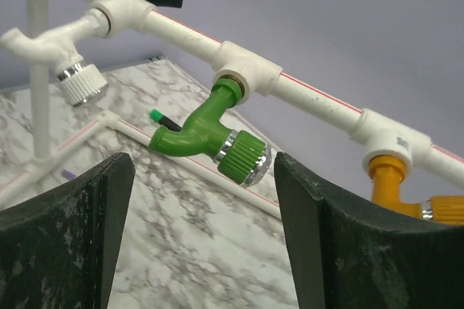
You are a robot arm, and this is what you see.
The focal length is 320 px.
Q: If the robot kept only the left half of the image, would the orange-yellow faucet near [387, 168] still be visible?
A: no
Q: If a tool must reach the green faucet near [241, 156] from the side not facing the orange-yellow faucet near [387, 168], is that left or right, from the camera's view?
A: left
